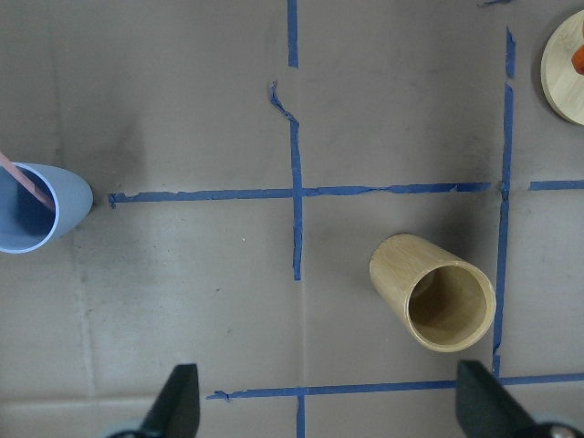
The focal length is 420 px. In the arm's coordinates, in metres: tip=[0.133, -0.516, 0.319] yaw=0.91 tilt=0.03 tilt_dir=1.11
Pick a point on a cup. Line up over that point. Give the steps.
Cup: pixel (36, 207)
Where the gripper would land: (296, 245)
Gap right in the picture ≈ -0.272 m
Gap up in the picture ≈ 0.052 m
Picture right, in the arm's axes = (cos(yaw), sin(yaw)) = (cos(0.91), sin(0.91)) = (0.614, 0.790)
Picture up, in the arm's axes = (-sin(yaw), cos(yaw)) = (-0.790, 0.614)
Move = gap right · picture right + gap up · picture up = -0.272 · (0.614, 0.790) + 0.052 · (-0.790, 0.614) = (-0.208, -0.183) m
New position = tip + move = (0.133, -0.516) + (-0.208, -0.183) = (-0.075, -0.699) m
Length of the move = √((-0.208)² + (-0.183)²) = 0.277 m
Lined up to begin with (within 0.02 m)? 0.277 ≥ 0.02, so no
